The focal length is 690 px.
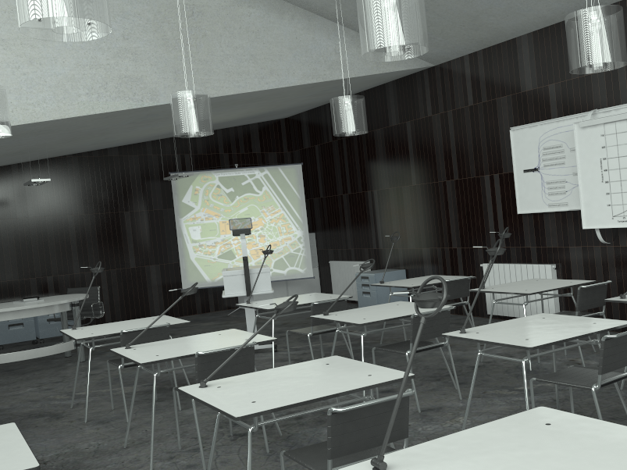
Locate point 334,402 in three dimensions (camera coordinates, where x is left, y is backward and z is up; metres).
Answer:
(-0.16, -5.28, -1.28)

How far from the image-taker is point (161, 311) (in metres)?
11.1

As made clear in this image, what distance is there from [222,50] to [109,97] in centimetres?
135

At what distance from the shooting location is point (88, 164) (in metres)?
10.6

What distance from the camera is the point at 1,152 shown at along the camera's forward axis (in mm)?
8297

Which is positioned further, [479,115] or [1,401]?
[479,115]

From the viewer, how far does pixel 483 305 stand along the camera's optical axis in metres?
8.57

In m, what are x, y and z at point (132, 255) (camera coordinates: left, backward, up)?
(2.82, -10.88, -0.32)

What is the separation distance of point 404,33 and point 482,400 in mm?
2759

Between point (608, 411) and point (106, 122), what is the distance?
225 inches

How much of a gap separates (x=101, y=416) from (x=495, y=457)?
414 cm

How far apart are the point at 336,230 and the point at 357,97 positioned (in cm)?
456

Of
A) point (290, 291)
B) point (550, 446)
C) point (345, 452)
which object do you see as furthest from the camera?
point (290, 291)

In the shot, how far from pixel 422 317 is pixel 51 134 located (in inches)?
255

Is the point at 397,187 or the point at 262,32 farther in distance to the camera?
the point at 397,187

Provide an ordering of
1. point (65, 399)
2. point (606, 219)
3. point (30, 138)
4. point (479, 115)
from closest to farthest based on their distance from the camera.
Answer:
point (65, 399) → point (606, 219) → point (30, 138) → point (479, 115)

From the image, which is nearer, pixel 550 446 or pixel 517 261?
pixel 550 446

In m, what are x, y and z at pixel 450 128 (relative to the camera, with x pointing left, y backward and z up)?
(-1.74, -8.78, 1.36)

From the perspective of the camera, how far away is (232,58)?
7478mm

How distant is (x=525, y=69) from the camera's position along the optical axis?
767 cm

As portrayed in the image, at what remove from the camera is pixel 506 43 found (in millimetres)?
7882

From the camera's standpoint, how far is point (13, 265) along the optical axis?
10.0 m

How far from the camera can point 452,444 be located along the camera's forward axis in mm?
2204
